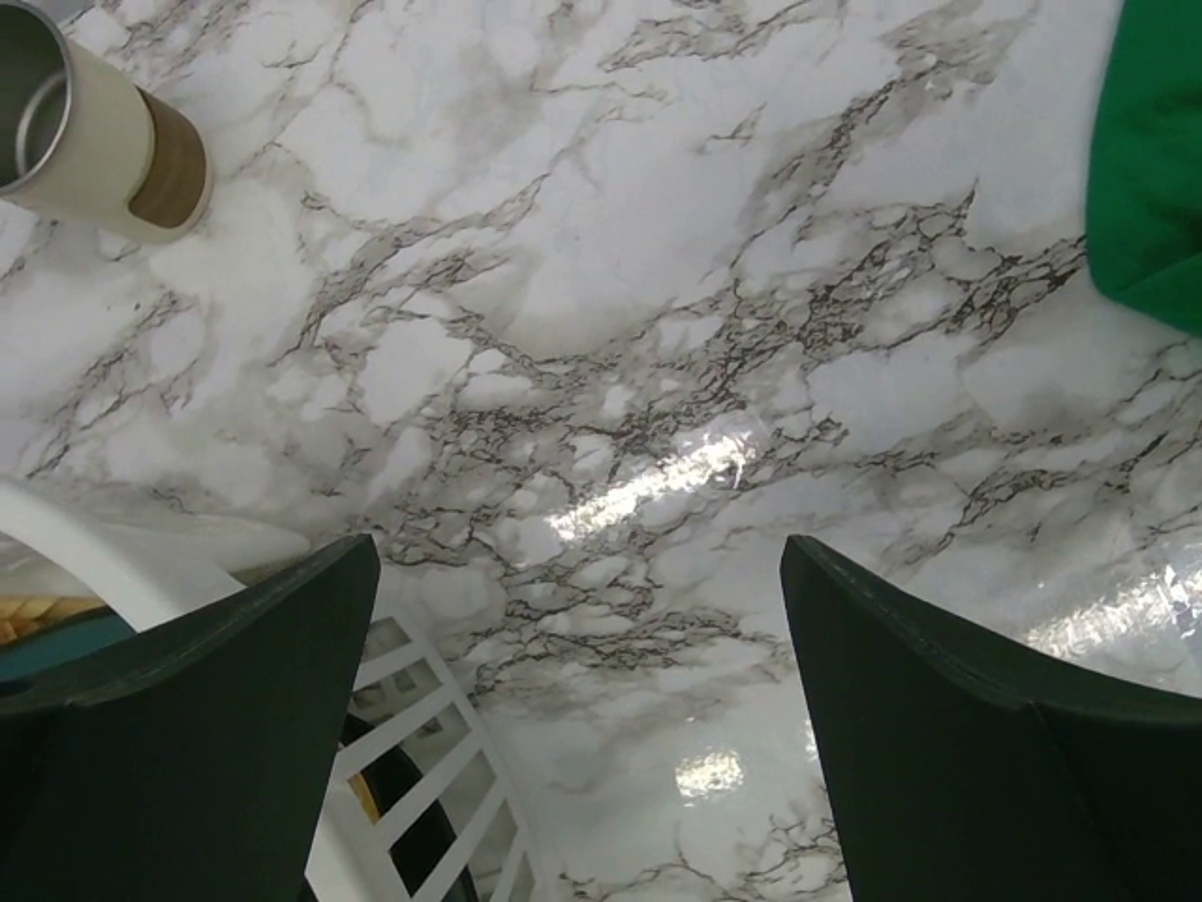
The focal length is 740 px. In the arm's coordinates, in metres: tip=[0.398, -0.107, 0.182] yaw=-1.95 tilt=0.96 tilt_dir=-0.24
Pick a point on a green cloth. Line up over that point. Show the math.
Green cloth: pixel (1146, 160)
Where the gripper would land: (670, 532)
Gap right in the picture ~ 0.179 m
Gap up in the picture ~ 0.136 m
Picture right, in the arm's axes = (cos(yaw), sin(yaw)) = (cos(-1.95), sin(-1.95)) = (-0.370, -0.929)
Picture up, in the arm's axes = (-sin(yaw), cos(yaw)) = (0.929, -0.370)
Move = gap right * picture right + gap up * picture up = 0.179 * (-0.370, -0.929) + 0.136 * (0.929, -0.370) = (0.060, -0.217) m
New position = tip + move = (0.398, -0.107) + (0.060, -0.217) = (0.458, -0.324) m
Distance to move = sqrt(0.060**2 + (-0.217)**2) = 0.225 m
Lined up to begin with (within 0.02 m)? 0.225 >= 0.02, so no
